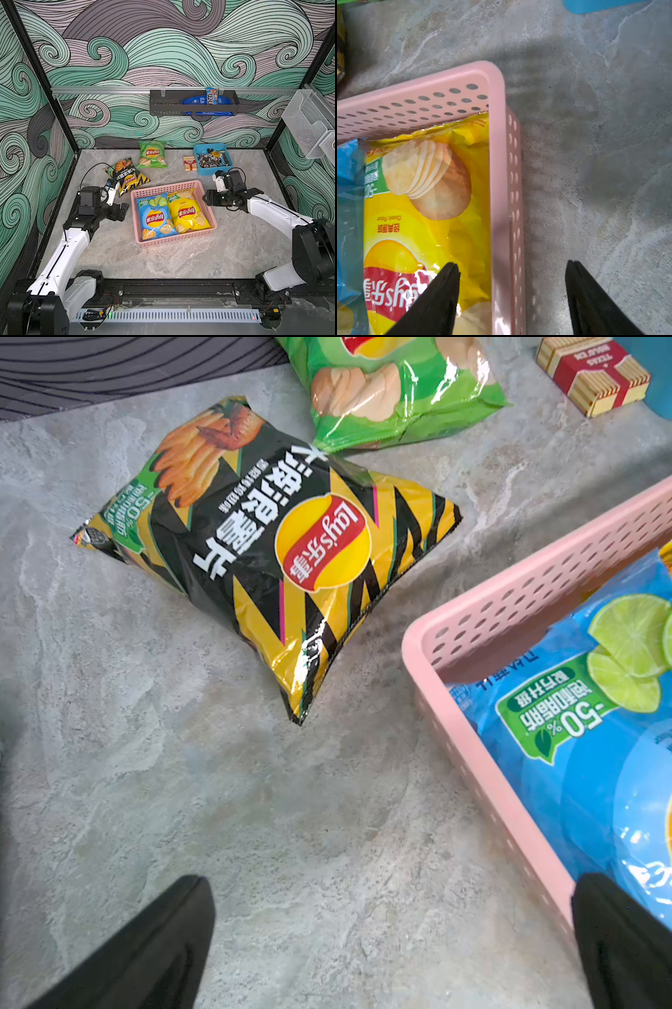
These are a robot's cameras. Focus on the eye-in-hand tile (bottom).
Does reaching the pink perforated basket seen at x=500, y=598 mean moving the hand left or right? right
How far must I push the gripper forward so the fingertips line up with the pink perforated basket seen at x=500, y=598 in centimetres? 15.0 cm
